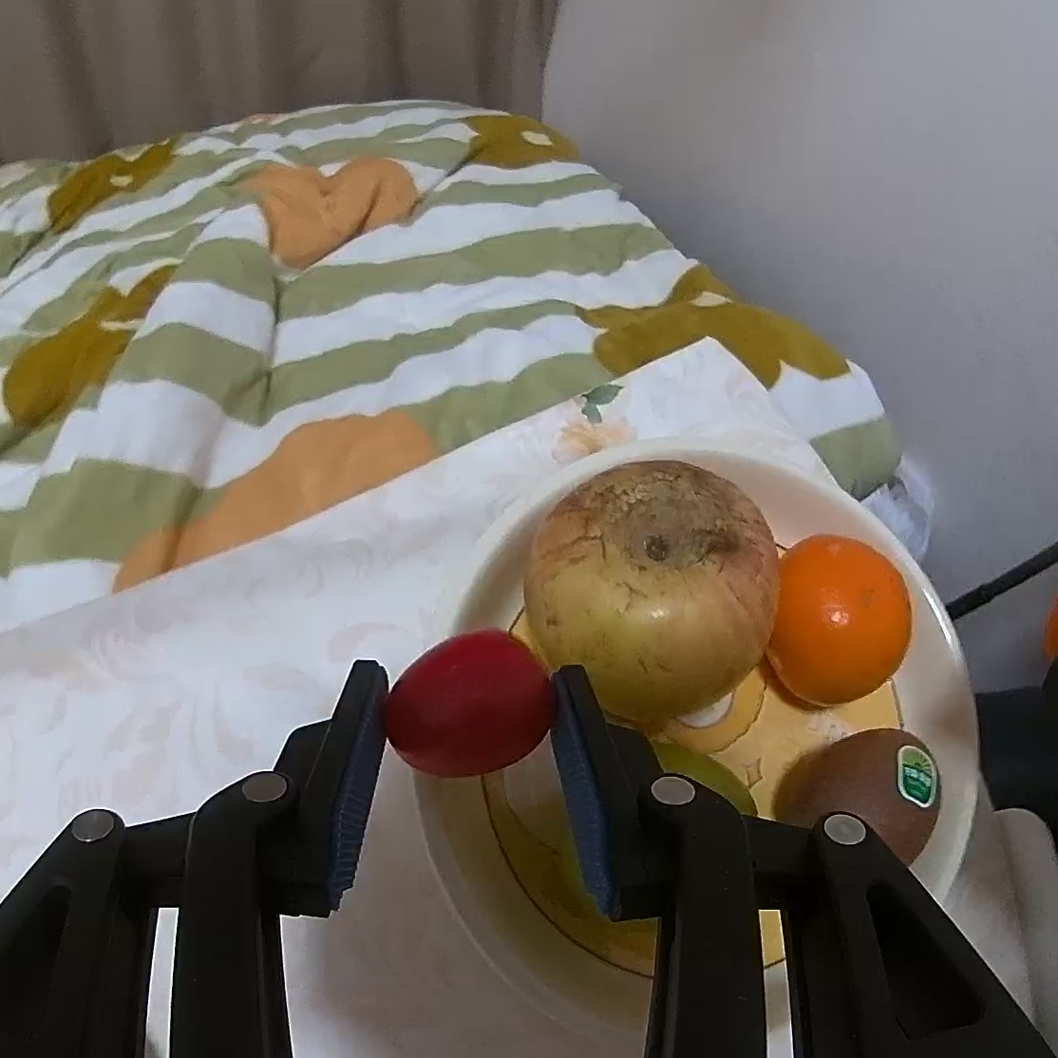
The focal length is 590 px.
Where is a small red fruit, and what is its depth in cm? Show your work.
Pixel: (469, 703)
Opposite edges: (391, 740), (547, 673)
Size in the image = √((547 − 391)² + (740 − 673)²) = 170 px
Physical size ≈ 3.3 cm
Distance from the camera = focal length × physical size / size in the image = 590 × 3.3 / 170 = 11.5 cm
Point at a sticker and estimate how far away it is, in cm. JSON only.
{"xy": [918, 777], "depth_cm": 12.3}
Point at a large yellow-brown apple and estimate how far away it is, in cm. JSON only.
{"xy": [651, 585], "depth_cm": 13.0}
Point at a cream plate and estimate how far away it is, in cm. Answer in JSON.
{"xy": [464, 860], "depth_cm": 12.6}
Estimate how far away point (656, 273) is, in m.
0.580
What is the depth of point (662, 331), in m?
0.439
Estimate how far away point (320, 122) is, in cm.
79.3
